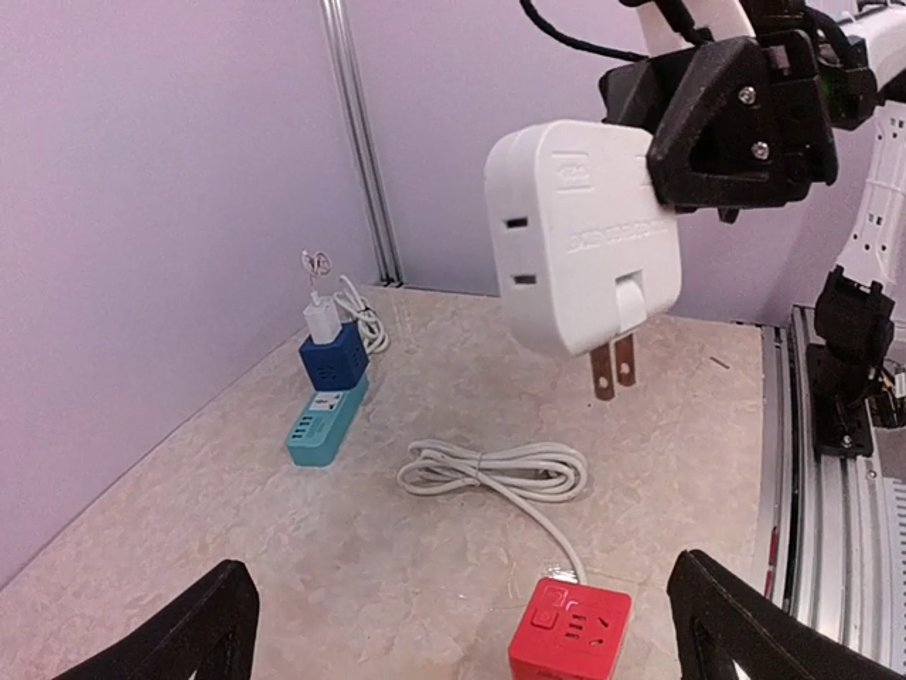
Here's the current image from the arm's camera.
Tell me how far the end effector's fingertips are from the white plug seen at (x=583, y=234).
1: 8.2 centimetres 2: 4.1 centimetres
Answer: 1
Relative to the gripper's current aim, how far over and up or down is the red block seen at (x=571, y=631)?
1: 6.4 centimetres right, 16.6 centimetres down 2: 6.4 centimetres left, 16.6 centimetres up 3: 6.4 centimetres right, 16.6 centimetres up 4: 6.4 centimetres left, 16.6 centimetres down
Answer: 1
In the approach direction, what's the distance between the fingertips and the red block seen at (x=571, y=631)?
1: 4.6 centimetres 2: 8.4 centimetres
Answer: 2
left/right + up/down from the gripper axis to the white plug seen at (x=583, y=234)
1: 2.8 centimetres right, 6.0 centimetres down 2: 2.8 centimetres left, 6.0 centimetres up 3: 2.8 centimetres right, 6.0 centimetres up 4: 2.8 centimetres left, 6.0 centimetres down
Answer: 3
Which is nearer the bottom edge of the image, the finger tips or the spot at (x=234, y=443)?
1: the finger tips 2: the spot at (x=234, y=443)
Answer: 1
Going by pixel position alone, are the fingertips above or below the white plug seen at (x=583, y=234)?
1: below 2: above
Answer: 1
